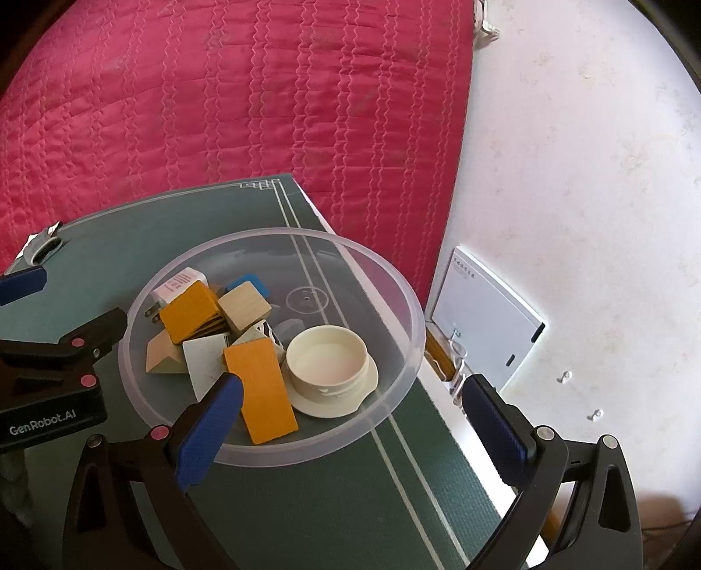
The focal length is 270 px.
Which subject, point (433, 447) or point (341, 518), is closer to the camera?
point (341, 518)

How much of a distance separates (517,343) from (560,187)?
16.77 inches

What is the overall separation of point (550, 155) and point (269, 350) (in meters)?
0.704

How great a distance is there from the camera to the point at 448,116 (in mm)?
601

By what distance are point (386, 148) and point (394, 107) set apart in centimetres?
11.7

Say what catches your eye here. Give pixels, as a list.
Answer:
- clear plastic bowl [408,316]

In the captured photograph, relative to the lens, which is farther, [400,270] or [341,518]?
[400,270]

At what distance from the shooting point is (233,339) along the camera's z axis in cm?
17.9

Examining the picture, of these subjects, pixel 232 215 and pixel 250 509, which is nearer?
pixel 250 509

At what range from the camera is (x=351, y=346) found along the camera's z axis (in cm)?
17.1

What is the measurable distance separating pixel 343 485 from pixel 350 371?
0.068 meters

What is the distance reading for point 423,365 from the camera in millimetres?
193

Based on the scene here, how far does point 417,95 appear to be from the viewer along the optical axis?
53.8cm

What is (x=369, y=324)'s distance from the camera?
22.1cm

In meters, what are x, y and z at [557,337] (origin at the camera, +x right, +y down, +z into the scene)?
(0.518, 0.103, 0.528)

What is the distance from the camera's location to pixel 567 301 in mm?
495

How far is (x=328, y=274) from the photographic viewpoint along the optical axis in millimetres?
270

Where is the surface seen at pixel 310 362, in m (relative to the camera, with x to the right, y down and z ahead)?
(-0.025, 0.040, 0.160)
